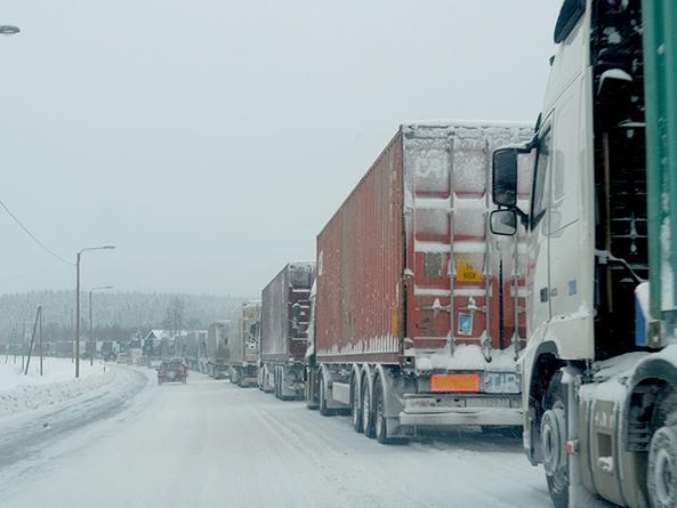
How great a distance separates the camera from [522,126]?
1287 cm

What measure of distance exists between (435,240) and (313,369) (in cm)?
1163

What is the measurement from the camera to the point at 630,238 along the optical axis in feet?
20.4

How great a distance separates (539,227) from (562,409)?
147cm

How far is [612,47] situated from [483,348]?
6.64m

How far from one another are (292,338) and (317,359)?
5.55m

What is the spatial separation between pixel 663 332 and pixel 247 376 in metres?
39.5

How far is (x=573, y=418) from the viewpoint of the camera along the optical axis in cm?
654

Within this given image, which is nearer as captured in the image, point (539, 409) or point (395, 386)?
point (539, 409)

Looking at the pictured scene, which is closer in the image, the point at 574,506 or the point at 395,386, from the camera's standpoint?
the point at 574,506

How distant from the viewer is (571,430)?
21.5 ft

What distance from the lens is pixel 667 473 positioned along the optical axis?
4836mm

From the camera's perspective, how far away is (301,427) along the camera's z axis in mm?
17763

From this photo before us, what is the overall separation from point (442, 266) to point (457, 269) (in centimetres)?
20

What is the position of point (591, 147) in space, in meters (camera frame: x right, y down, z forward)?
(1.67, -0.70, 6.28)

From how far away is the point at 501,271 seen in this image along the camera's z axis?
41.1ft

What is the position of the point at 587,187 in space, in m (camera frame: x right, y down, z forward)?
(1.64, -0.44, 6.29)

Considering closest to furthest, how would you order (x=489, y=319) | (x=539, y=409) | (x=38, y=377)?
(x=539, y=409) → (x=489, y=319) → (x=38, y=377)

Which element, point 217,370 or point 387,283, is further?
point 217,370

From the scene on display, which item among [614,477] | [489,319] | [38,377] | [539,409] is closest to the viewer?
[614,477]

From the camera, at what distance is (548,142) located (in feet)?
24.5

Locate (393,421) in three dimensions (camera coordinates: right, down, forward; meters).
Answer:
(0.76, 2.33, 13.25)

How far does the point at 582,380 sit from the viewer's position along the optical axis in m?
6.43
